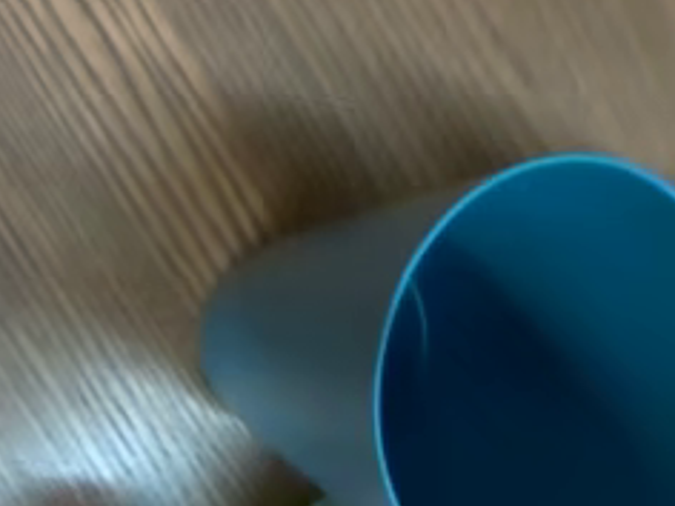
Determine whether the surface at (x=187, y=175) or the surface at (x=393, y=293) is closer to the camera. -> surface at (x=393, y=293)
I'm trying to tell which is farther from the camera, the surface at (x=338, y=393) or the surface at (x=318, y=32). -> surface at (x=318, y=32)
Camera-to-surface at (x=556, y=373) range in m? Leave out the unit. -> 0.250
